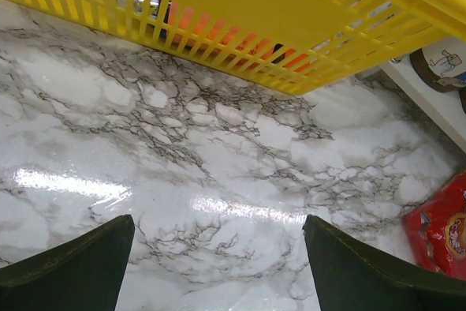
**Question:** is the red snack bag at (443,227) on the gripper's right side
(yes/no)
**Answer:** Yes

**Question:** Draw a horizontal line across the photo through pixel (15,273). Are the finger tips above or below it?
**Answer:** Above

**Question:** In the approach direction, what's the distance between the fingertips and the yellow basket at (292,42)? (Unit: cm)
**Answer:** 21.1 cm

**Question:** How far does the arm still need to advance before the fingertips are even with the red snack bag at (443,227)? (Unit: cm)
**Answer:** 14.8 cm

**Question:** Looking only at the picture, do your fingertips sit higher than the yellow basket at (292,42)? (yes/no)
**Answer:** No

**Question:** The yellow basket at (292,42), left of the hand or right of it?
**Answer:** Right

